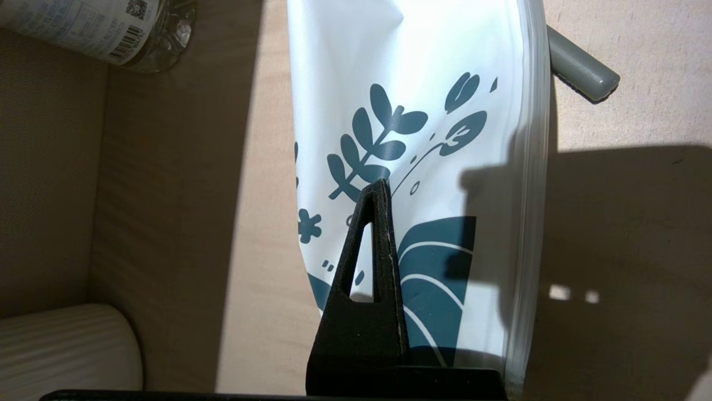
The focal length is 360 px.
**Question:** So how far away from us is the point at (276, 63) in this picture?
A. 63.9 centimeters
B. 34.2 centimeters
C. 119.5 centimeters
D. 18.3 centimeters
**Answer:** D

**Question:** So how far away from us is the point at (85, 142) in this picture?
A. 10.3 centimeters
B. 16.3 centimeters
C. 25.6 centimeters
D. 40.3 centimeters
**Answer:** C

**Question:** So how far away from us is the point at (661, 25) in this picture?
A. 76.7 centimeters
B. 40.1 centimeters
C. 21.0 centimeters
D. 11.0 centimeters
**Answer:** D

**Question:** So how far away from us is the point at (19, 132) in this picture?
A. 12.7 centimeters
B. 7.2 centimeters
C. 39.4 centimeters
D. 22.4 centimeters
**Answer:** D

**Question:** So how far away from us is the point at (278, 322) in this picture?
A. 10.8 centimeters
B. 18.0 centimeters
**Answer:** B

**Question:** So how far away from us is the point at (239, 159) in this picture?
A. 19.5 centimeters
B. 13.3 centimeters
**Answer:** A

